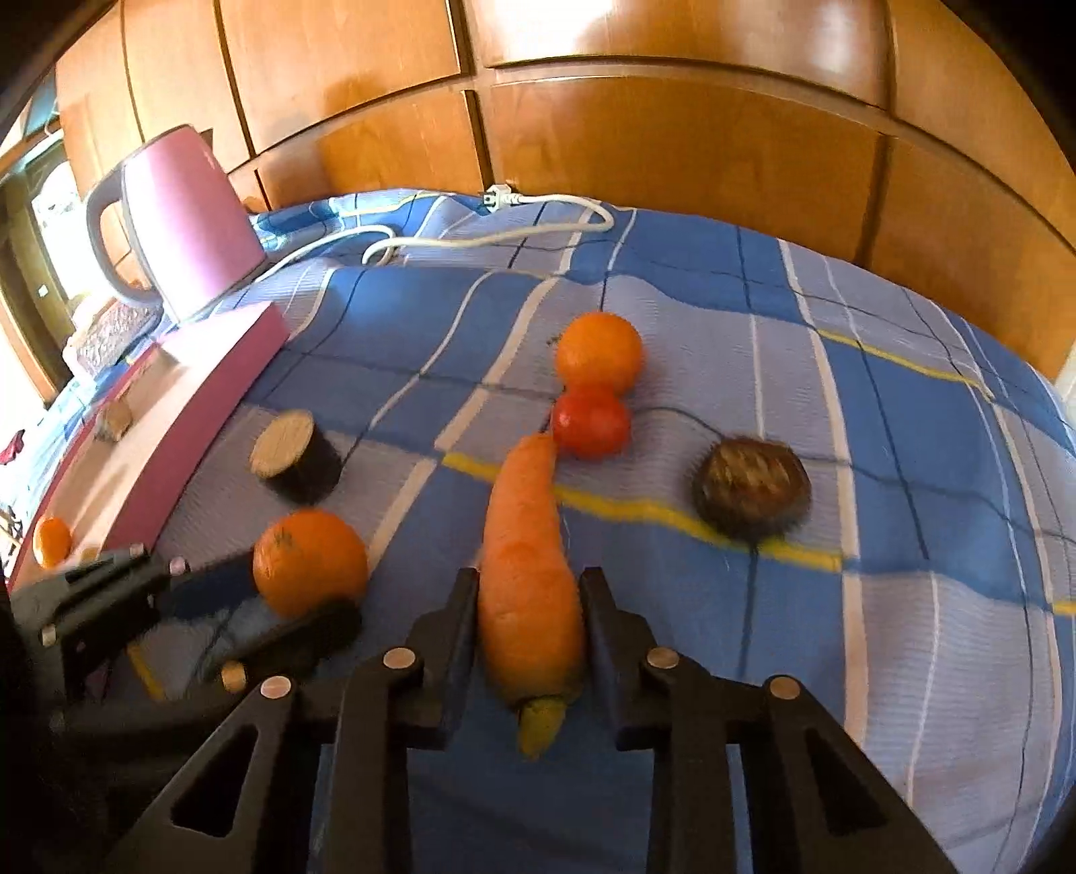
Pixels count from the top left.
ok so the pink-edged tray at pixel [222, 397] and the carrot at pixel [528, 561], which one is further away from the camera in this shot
the pink-edged tray
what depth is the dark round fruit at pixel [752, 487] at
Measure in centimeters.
12.0 cm
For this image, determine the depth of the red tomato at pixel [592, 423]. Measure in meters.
0.146 m
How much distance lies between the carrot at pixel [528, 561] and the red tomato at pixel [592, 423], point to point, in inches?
2.4 in
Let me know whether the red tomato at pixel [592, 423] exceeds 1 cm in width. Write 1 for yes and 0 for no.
1
